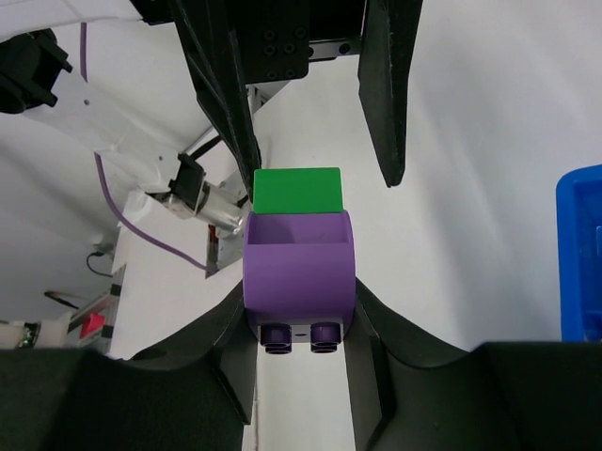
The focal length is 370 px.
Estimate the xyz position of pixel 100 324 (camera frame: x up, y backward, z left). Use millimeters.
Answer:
(-239, -927, 525)

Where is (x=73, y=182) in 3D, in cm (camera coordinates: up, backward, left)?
(14.6, -112.3, 71.7)

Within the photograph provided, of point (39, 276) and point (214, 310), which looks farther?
point (39, 276)

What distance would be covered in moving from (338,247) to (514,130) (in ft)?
1.16

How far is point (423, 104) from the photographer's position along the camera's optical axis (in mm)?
472

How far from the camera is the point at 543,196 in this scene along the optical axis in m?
0.33

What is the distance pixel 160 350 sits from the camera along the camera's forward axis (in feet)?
0.25

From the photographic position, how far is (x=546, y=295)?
30.5 cm

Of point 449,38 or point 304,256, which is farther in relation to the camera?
point 449,38

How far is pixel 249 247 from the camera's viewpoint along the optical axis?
0.11 meters

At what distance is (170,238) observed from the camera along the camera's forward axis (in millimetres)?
841

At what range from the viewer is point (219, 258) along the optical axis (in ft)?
2.17

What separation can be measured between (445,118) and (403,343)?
419 millimetres

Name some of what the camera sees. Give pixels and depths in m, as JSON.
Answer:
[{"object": "purple lego", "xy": [298, 271], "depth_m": 0.105}, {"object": "green lego", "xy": [296, 192], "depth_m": 0.132}]

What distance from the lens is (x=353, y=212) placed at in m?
0.49

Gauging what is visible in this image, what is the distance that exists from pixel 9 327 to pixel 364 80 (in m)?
1.23

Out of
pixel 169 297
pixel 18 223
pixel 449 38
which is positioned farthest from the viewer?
pixel 18 223

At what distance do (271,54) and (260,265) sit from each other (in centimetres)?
12.9
